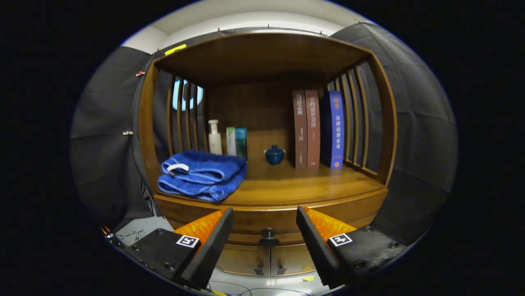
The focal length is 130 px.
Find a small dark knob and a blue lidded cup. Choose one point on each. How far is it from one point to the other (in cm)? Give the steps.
Small dark knob: at (269, 234), depth ≈ 19.8 cm
Blue lidded cup: at (274, 155), depth ≈ 43.0 cm
Difference across the image ≈ 15.9 cm
Depth difference = 43.0 - 19.8 = 23.2 cm
Distance = √(difference across the image² + depth difference²) = √(15.9² + 23.2²) = 28.1 cm
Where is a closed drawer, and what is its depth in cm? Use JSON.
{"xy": [246, 224], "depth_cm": 20.8}
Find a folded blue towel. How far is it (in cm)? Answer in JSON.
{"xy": [203, 174], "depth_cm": 24.6}
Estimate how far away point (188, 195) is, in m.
0.224
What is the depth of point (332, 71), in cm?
33.0
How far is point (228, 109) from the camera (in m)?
0.523
